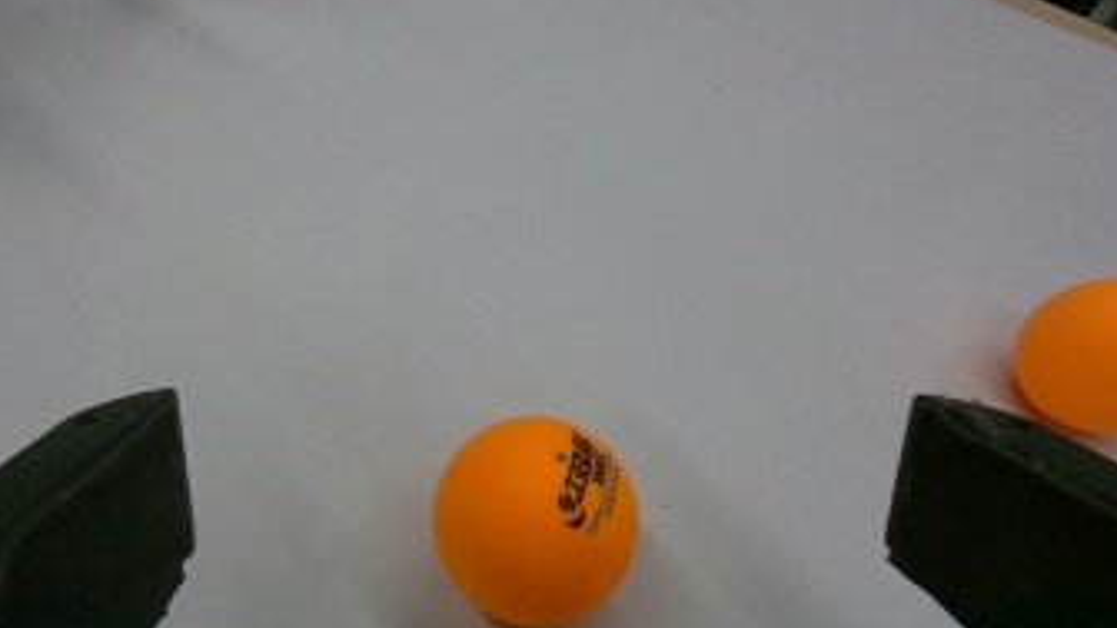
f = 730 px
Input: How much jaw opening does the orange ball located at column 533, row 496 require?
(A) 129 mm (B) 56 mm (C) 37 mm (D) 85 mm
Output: C
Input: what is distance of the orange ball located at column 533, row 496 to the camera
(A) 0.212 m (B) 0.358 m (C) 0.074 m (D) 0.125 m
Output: D
